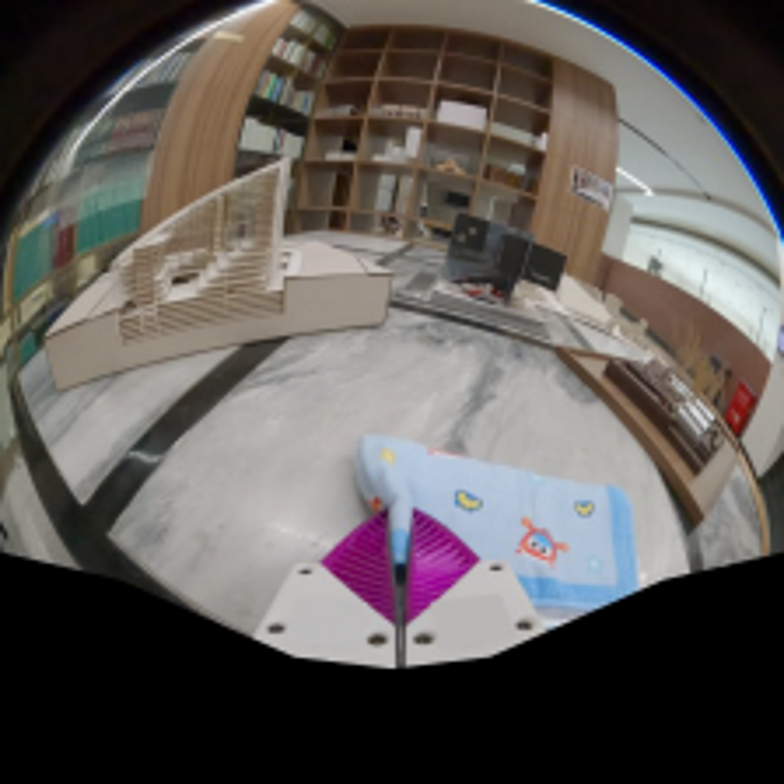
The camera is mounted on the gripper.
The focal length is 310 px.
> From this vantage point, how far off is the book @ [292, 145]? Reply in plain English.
From the viewpoint of this photo, the book @ [292, 145] is 76.3 inches away.
